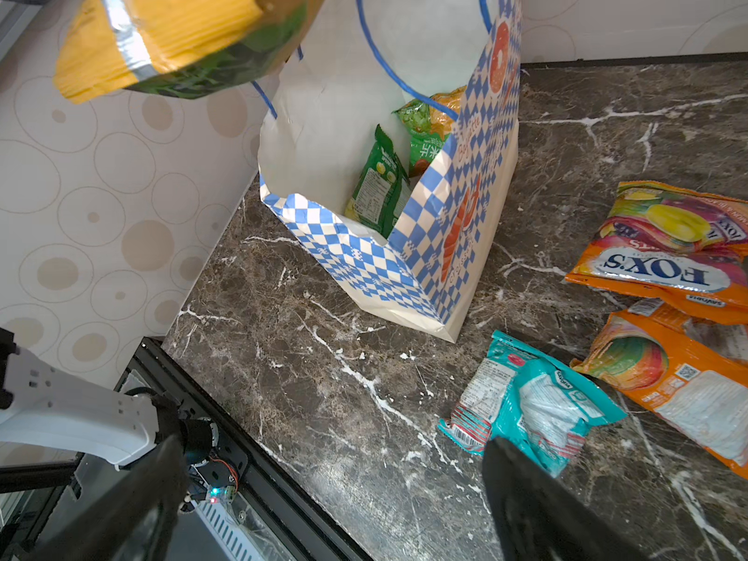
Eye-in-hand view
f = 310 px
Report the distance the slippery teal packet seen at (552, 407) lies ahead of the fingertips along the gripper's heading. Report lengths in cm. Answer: ~16.9 centimetres
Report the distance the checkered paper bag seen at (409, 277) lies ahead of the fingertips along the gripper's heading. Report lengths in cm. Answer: ~15.8 centimetres
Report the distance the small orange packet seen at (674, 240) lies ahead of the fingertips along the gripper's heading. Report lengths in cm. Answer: ~24.6 centimetres
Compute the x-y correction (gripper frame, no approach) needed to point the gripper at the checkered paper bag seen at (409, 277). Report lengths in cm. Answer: 5.7 centimetres right and 2.1 centimetres down
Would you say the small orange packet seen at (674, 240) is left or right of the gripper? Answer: right
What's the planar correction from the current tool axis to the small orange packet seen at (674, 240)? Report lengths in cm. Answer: 34.8 centimetres right and 2.4 centimetres down
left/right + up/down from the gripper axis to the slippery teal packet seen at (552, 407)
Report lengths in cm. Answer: 21.9 centimetres right and 16.4 centimetres down
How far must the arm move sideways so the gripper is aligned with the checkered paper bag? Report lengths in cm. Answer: 5.7 centimetres right
